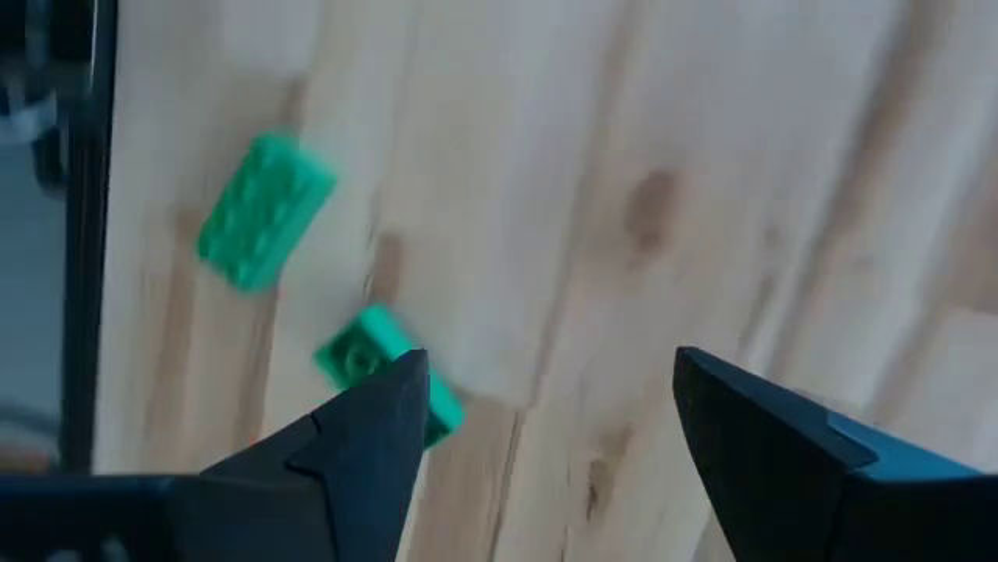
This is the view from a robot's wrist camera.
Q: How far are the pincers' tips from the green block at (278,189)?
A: Around 15.4 cm to the green block at (278,189).
